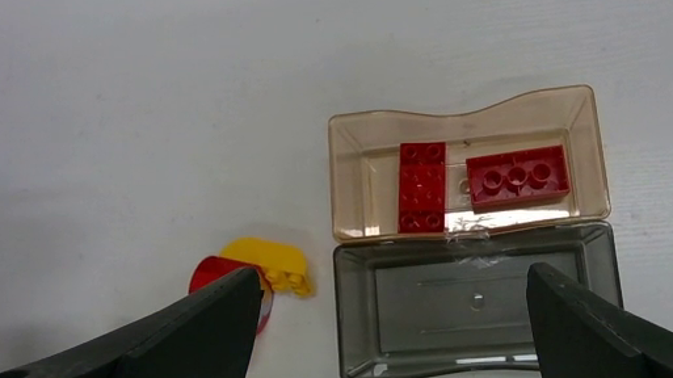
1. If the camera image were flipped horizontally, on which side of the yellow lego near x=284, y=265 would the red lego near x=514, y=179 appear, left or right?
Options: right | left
left
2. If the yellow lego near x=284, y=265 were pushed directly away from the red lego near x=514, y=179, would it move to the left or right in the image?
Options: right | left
left
